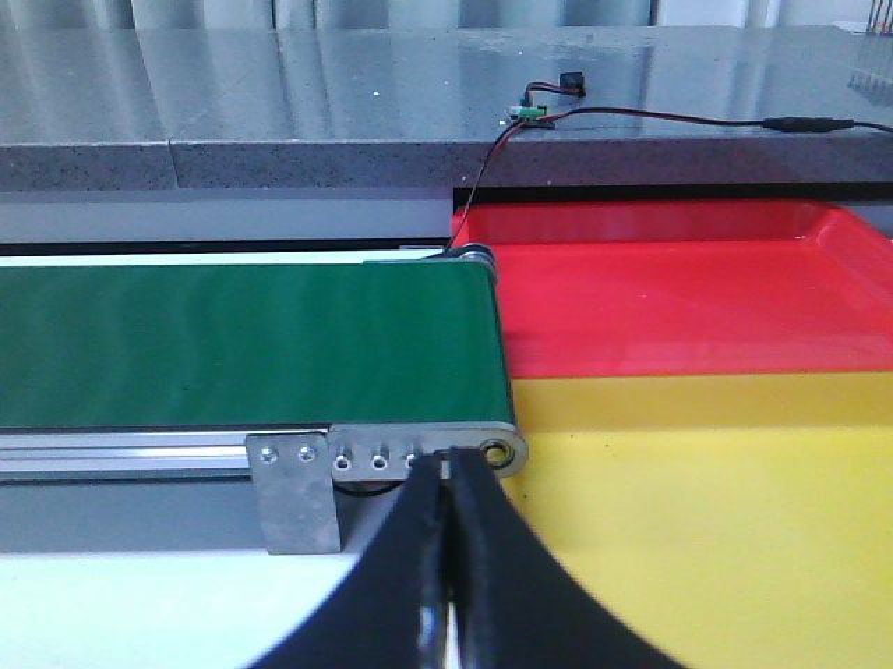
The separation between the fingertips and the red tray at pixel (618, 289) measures 42.8 cm.
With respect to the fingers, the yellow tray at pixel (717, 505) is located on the right.
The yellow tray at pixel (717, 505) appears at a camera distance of 33.1 cm.
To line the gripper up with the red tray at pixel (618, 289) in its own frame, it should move 12.8 cm right and 9.1 cm down.
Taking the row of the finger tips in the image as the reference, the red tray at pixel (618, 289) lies above it.
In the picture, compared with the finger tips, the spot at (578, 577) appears lower.
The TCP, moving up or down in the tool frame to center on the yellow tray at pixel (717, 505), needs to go 12.9 cm down.
